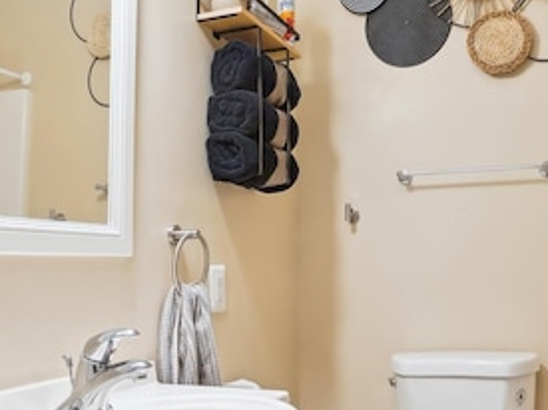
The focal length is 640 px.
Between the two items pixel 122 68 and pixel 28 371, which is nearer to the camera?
pixel 28 371

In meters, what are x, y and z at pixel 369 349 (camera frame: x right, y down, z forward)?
(0.33, 0.50, 2.13)

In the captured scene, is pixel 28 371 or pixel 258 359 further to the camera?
pixel 258 359

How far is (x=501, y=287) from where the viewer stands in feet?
6.50

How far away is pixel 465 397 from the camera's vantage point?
5.88 ft

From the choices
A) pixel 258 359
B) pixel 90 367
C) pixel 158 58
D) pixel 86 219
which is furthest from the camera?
pixel 258 359

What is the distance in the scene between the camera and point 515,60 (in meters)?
2.01

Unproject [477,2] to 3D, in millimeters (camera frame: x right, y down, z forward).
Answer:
(657, -640, 2108)

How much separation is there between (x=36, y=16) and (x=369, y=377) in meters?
1.48

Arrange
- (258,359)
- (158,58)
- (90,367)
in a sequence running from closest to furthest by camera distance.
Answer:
(90,367) → (158,58) → (258,359)

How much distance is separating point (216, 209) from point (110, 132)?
0.47 m

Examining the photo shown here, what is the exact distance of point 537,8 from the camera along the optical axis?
2.04 m

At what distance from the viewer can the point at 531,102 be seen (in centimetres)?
201

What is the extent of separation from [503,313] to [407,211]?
17.9 inches

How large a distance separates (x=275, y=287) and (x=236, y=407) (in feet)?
3.05

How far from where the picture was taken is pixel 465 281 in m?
2.03

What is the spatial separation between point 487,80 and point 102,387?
1550 millimetres

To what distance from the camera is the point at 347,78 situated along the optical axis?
7.43 ft

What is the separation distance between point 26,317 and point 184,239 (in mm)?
496

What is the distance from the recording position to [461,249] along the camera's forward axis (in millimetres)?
2044

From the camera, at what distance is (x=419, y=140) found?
2.14 meters

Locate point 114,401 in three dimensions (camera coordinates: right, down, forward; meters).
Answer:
(-0.31, 0.39, 1.24)
